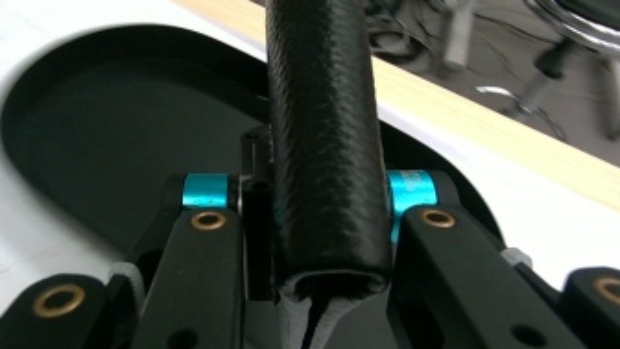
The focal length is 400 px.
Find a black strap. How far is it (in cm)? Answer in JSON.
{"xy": [323, 115], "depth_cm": 8.1}
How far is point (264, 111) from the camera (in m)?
0.275
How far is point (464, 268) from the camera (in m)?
0.063
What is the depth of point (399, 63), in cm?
141.1
